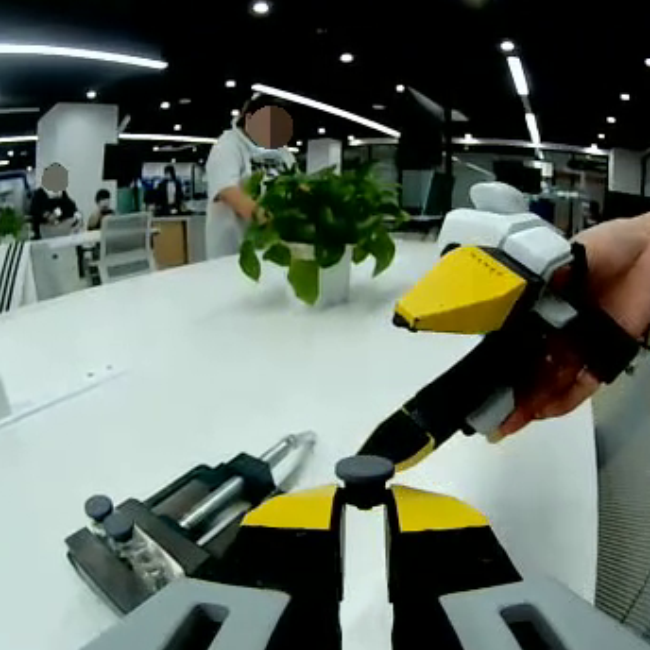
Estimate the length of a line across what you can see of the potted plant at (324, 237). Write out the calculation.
Real size ≈ 28.6 cm
Edge pixels: (245, 241), (390, 234)
Apparent size = √((390 − 245)² + (241 − 234)²) = 145 px
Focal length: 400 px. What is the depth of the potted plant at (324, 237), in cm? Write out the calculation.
Distance from the camera = focal length × real size ÷ apparent size = 400 × 28.6 ÷ 145 = 78.9 cm
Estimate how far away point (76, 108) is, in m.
3.923
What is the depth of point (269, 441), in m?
0.359
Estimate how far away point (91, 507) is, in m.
0.171
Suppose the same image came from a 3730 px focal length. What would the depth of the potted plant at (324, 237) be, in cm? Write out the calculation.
Distance from the camera = focal length × real size ÷ apparent size = 3730 × 28.6 ÷ 145 = 735.7 cm
